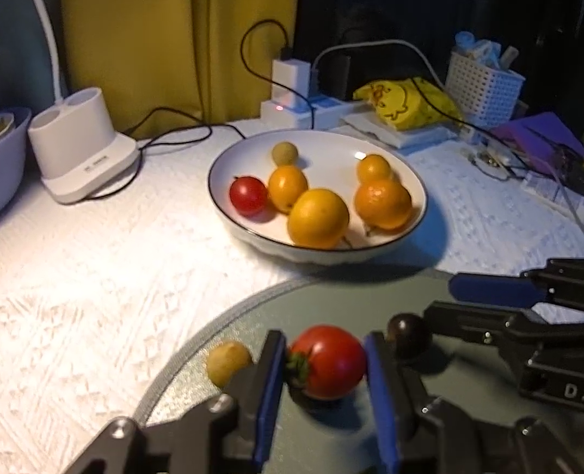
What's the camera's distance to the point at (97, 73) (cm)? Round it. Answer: 29
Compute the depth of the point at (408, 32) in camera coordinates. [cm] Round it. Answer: 53
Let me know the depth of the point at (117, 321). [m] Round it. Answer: 0.18
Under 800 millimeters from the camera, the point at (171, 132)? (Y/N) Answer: Y
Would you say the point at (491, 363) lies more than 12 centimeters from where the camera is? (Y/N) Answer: Y
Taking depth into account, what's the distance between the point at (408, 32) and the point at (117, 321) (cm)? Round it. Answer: 66
